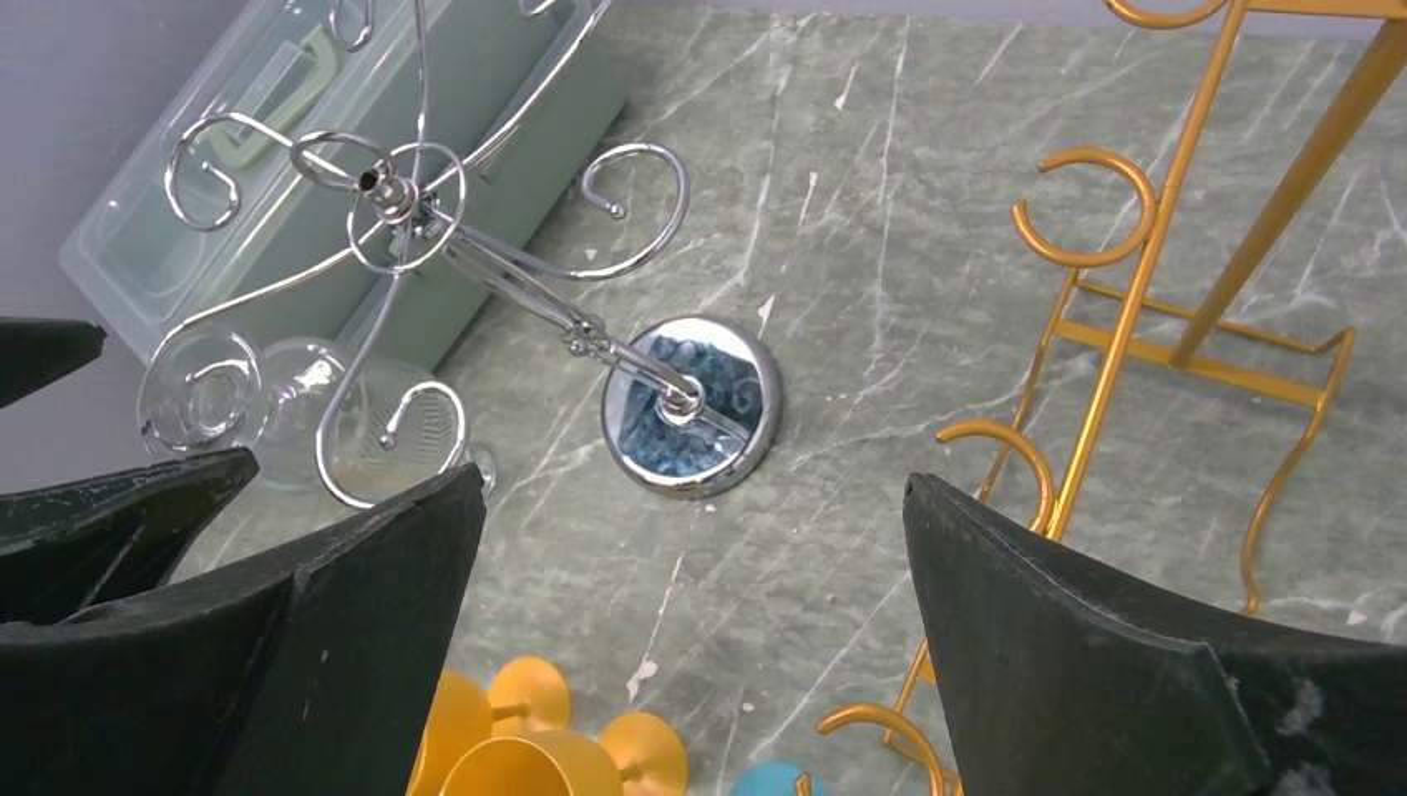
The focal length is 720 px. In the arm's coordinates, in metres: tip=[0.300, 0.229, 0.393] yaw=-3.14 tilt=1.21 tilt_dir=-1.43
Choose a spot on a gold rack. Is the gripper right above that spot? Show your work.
Gold rack: pixel (1336, 131)
Going straight down, the gripper lands at: (903, 588)
Error right in the image ≈ 0.173 m
Error up in the image ≈ 0.120 m
Image right, in the arm's axes = (cos(yaw), sin(yaw)) = (cos(-3.14), sin(-3.14)) = (-1.000, -0.002)
Image up, in the arm's axes = (-sin(yaw), cos(yaw)) = (0.002, -1.000)
Move = error right × image right + error up × image up = 0.173 × (-1.000, -0.002) + 0.120 × (0.002, -1.000) = (-0.173, -0.120) m
New position = tip + move = (0.300, 0.229) + (-0.173, -0.120) = (0.127, 0.109) m
Distance to move = √((-0.173)² + (-0.120)²) = 0.211 m
Lined up (within 0.02 m)? 0.211 ≥ 0.02, so no
